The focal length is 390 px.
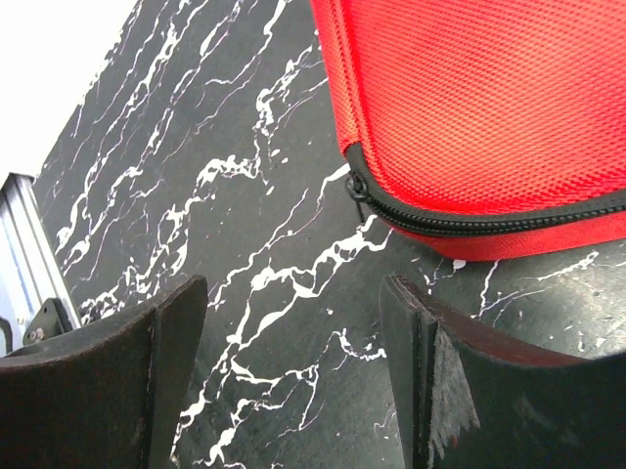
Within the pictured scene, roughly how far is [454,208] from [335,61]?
0.270 feet

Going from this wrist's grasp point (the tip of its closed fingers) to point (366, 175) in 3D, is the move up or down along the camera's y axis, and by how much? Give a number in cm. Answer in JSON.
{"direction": "up", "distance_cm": 3.9}

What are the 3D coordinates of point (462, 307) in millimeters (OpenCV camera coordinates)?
(77, 36, 200)

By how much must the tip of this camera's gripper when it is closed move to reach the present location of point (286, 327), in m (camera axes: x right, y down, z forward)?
(-0.010, 0.042, 0.104)

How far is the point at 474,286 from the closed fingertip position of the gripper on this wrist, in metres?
0.104

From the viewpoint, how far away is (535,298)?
183 millimetres

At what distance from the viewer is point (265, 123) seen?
11.45 inches

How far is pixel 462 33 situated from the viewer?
4.78 inches

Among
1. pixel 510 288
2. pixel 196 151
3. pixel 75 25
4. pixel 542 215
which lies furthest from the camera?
pixel 75 25

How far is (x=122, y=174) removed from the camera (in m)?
0.378

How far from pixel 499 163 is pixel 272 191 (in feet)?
0.606

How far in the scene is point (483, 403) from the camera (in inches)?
2.55

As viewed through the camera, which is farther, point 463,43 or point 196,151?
point 196,151

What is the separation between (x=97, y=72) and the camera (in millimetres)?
439

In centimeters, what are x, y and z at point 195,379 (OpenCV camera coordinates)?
(-8.9, 10.6, 28.7)

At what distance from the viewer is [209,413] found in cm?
27.4

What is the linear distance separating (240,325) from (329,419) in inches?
3.50

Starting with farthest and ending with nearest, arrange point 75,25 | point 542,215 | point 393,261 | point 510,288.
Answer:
1. point 75,25
2. point 393,261
3. point 510,288
4. point 542,215

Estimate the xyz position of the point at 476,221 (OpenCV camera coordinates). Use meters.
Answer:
(0.047, -0.005, 0.110)

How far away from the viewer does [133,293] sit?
1.118ft

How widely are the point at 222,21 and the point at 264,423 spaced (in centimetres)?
32.8

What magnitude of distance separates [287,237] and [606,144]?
0.626 ft

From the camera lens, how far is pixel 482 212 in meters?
0.114

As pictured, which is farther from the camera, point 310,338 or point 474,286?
point 310,338

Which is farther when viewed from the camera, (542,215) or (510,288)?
(510,288)

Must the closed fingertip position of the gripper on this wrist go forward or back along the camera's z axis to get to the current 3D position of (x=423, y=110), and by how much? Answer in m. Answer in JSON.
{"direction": "back", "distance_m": 0.022}

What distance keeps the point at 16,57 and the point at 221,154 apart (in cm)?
30.1
